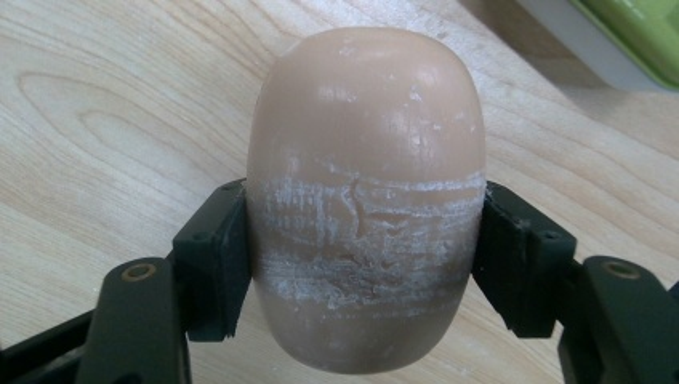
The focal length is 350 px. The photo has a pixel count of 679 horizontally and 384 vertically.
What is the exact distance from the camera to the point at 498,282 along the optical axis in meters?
0.08

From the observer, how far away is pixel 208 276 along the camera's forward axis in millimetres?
68

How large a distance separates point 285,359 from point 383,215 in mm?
123

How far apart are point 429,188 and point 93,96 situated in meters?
0.12

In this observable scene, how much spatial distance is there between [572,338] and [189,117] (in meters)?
0.13

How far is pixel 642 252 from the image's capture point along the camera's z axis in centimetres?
15.9

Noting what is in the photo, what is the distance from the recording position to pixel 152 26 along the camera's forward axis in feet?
0.38

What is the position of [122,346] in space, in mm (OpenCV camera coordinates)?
(-32, 23, 51)

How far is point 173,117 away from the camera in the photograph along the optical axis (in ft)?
0.41

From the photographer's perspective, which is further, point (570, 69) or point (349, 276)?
point (570, 69)

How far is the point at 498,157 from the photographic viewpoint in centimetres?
13.9

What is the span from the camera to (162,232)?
0.14 meters

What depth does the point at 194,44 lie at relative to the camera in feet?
0.38

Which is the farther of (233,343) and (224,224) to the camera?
(233,343)

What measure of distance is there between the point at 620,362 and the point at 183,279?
0.242ft

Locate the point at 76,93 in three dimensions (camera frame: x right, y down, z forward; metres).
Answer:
(-0.091, -0.034, 0.120)

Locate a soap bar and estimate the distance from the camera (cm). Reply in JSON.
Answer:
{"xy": [364, 199], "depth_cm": 7.0}

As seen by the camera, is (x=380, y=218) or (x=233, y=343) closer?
(x=380, y=218)
